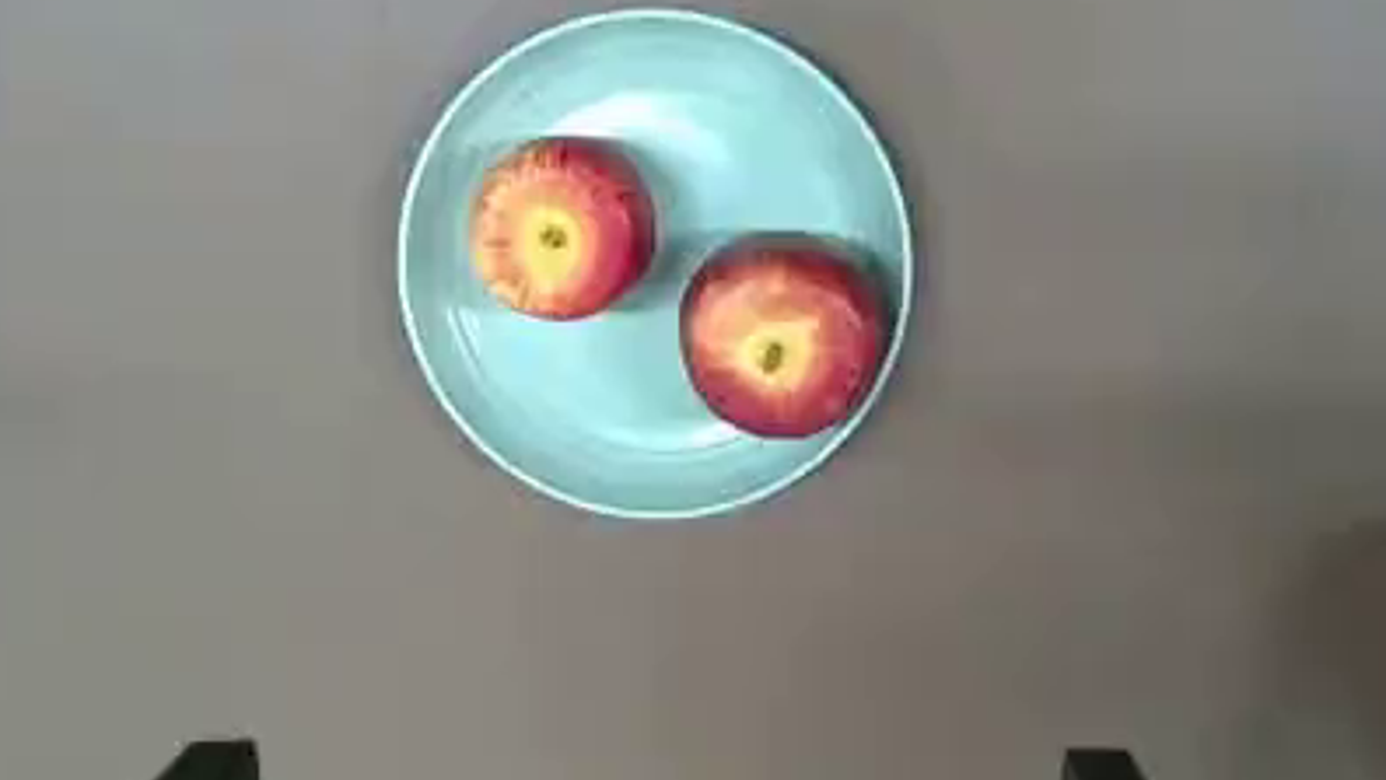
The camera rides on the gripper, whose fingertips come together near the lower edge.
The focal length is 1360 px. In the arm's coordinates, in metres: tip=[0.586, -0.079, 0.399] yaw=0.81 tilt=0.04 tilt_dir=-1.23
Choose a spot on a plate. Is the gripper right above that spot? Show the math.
Plate: pixel (656, 445)
Going straight down, the gripper lands at: (751, 317)
Gap right in the image ~ -0.040 m
Gap up in the image ~ -0.062 m
Image right, in the arm's axes = (cos(yaw), sin(yaw)) = (cos(0.81), sin(0.81)) = (0.689, 0.724)
Image up, in the arm's axes = (-sin(yaw), cos(yaw)) = (-0.724, 0.689)
Move = gap right * image right + gap up * image up = -0.040 * (0.689, 0.724) + (-0.062) * (-0.724, 0.689) = (0.017, -0.072) m
Target = tip + move = (0.586, -0.079) + (0.017, -0.072) = (0.603, -0.151) m
Distance to move = sqrt(0.017**2 + (-0.072)**2) = 0.074 m
Lined up (within 0.02 m)? 0.074 >= 0.02, so no
